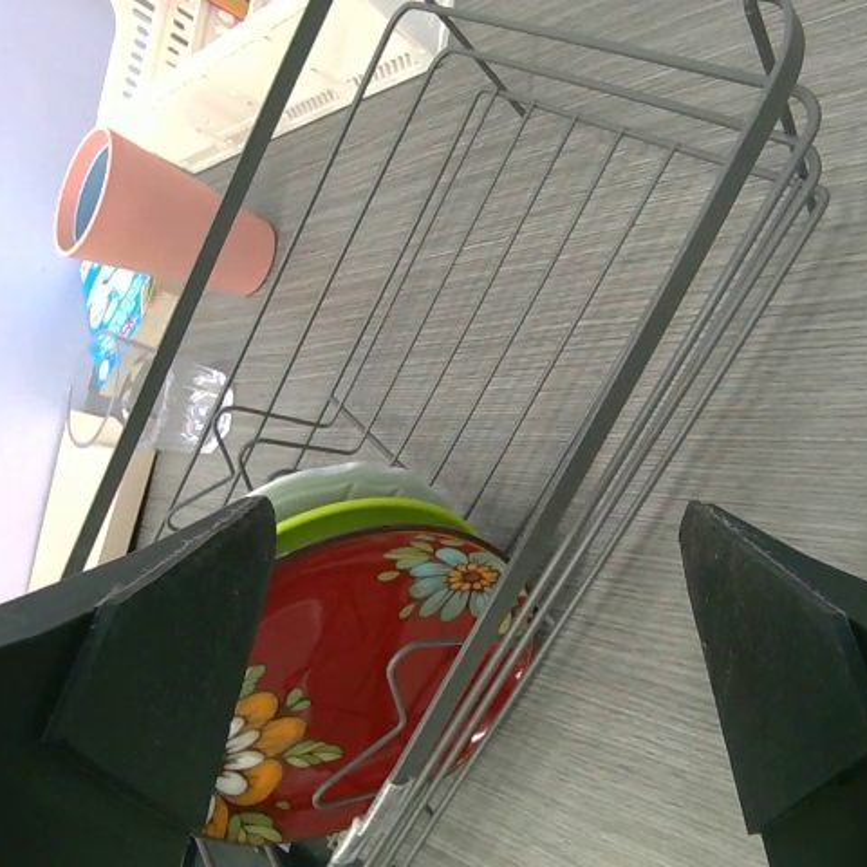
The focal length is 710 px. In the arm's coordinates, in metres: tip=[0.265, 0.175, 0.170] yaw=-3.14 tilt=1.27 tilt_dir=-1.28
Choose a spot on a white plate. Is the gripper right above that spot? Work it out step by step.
White plate: pixel (297, 492)
Where the gripper would land: (755, 571)
Gap right in the picture ≈ -0.121 m
Gap up in the picture ≈ 0.026 m
Picture right, in the arm's axes = (cos(yaw), sin(yaw)) = (cos(-3.14), sin(-3.14)) = (-1.000, -0.002)
Picture up, in the arm's axes = (-sin(yaw), cos(yaw)) = (0.002, -1.000)
Move = gap right × picture right + gap up × picture up = -0.121 × (-1.000, -0.002) + 0.026 × (0.002, -1.000) = (0.121, -0.026) m
Goal = tip + move = (0.265, 0.175) + (0.121, -0.026) = (0.386, 0.149) m
Distance to move = √(0.121² + (-0.026)²) = 0.124 m
Lined up (within 0.02 m)? 0.124 ≥ 0.02, so no
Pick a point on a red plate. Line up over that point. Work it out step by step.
Red plate: pixel (358, 596)
Where the gripper would land: (755, 571)
Gap right in the picture ≈ -0.109 m
Gap up in the picture ≈ -0.010 m
Picture right, in the arm's axes = (cos(yaw), sin(yaw)) = (cos(-3.14), sin(-3.14)) = (-1.000, -0.002)
Picture up, in the arm's axes = (-sin(yaw), cos(yaw)) = (0.002, -1.000)
Move = gap right × picture right + gap up × picture up = -0.109 × (-1.000, -0.002) + (-0.010) × (0.002, -1.000) = (0.109, 0.010) m
Goal = tip + move = (0.265, 0.175) + (0.109, 0.010) = (0.374, 0.185) m
Distance to move = √(0.109² + 0.010²) = 0.109 m
Lined up before moving (within 0.02 m)? 0.109 ≥ 0.02, so no
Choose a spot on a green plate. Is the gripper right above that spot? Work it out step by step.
Green plate: pixel (349, 515)
Where the gripper would land: (755, 571)
Gap right in the picture ≈ -0.103 m
Gap up in the picture ≈ 0.017 m
Picture right, in the arm's axes = (cos(yaw), sin(yaw)) = (cos(-3.14), sin(-3.14)) = (-1.000, -0.002)
Picture up, in the arm's axes = (-sin(yaw), cos(yaw)) = (0.002, -1.000)
Move = gap right × picture right + gap up × picture up = -0.103 × (-1.000, -0.002) + 0.017 × (0.002, -1.000) = (0.103, -0.017) m
Goal = tip + move = (0.265, 0.175) + (0.103, -0.017) = (0.368, 0.158) m
Distance to move = √(0.103² + (-0.017)²) = 0.104 m
Lined up (within 0.02 m)? 0.104 ≥ 0.02, so no
